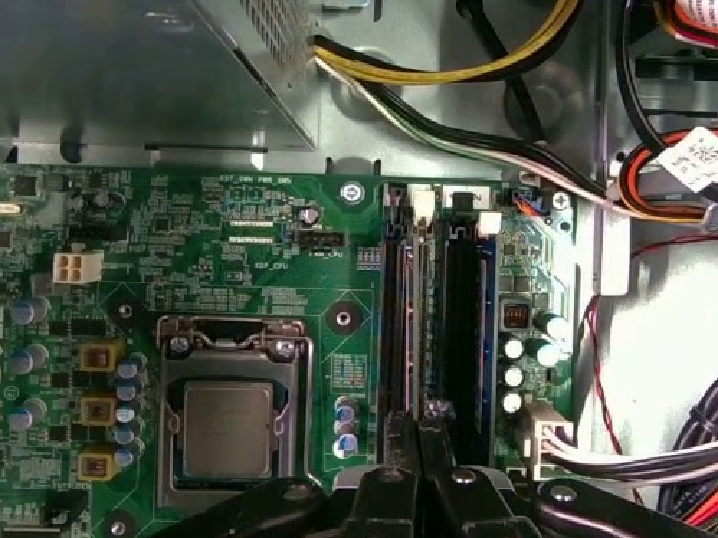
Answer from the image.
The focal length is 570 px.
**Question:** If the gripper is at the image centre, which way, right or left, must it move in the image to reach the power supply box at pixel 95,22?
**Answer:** Left.

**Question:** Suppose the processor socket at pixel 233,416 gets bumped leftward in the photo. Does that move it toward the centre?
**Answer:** No.

